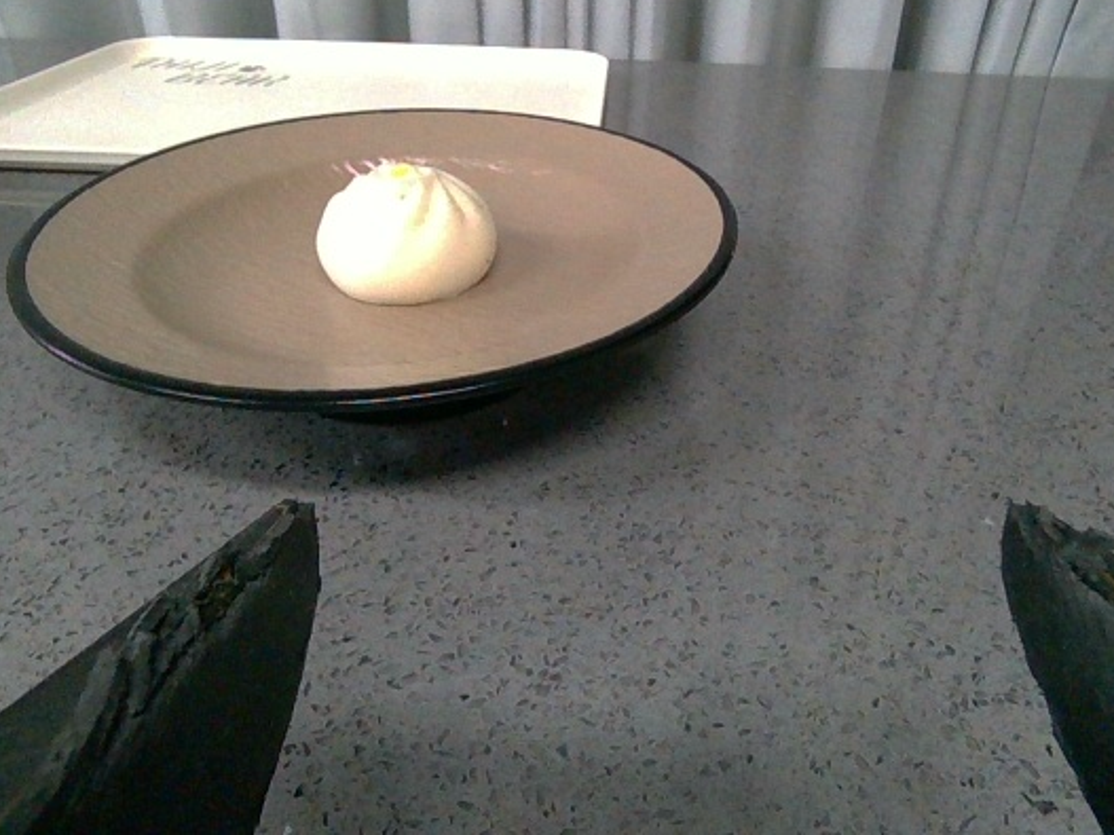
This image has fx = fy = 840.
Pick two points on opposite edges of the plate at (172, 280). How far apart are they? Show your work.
True size ≈ 20.3 cm
Edge pixels: (11, 262), (728, 262)
Size in the image = 728 - 11 = 717 px
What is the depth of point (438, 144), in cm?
35.9
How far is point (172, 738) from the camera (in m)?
0.072
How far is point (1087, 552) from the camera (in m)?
0.087
